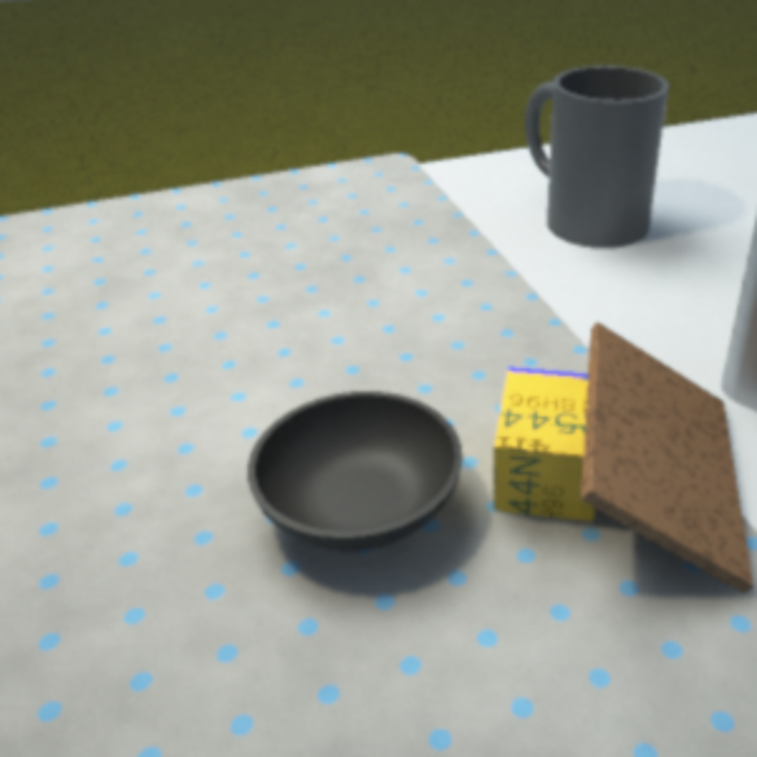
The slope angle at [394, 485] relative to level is 1°.
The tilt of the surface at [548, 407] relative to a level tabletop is 0°.
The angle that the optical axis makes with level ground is 37°.
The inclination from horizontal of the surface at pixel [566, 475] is 90°.
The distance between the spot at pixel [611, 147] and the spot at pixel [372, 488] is 25.4 cm.
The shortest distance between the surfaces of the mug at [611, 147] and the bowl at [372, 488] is 20.8 cm.
